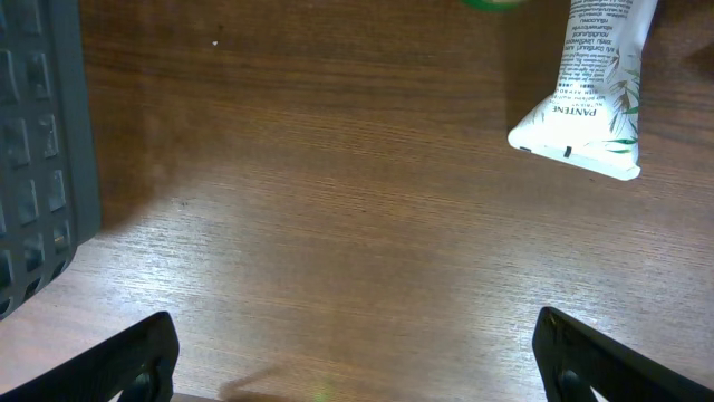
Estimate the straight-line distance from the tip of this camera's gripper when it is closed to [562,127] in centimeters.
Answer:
18.2

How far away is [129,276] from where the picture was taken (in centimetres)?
32.0

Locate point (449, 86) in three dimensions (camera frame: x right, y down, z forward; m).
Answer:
(0.062, -0.078, 0.245)

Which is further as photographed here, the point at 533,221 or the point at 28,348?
the point at 28,348

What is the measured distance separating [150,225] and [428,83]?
0.25m

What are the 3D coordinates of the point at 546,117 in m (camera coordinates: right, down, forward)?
(0.112, -0.050, 0.214)

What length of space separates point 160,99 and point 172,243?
11.8 centimetres

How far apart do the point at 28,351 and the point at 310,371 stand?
28.7 centimetres

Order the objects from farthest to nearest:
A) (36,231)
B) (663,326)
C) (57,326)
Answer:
(57,326) → (663,326) → (36,231)

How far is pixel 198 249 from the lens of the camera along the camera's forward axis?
304 mm

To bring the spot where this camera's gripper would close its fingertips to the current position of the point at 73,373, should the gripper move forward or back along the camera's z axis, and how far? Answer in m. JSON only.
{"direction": "back", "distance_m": 0.029}

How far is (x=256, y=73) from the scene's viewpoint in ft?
0.83

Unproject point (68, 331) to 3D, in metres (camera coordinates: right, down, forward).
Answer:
(-0.280, 0.125, 0.346)

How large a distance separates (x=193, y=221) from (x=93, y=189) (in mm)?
81

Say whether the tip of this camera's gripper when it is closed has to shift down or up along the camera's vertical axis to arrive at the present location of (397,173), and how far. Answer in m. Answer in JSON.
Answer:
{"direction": "up", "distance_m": 0.055}

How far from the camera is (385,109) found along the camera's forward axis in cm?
25.4

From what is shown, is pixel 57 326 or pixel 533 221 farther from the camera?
pixel 57 326

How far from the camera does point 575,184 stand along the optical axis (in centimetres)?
25.8

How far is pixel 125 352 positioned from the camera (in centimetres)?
7.8

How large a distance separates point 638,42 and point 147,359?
26.4 centimetres

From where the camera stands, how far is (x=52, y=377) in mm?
65

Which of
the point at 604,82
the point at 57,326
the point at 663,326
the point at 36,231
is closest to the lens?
the point at 604,82

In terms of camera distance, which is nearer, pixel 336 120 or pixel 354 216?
pixel 336 120

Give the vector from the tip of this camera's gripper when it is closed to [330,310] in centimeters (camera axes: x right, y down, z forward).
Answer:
(-2.3, 6.0, 21.6)

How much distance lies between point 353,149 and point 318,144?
2.6 centimetres

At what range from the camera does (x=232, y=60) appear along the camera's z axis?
25.3 centimetres

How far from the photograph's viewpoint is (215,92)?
0.856ft
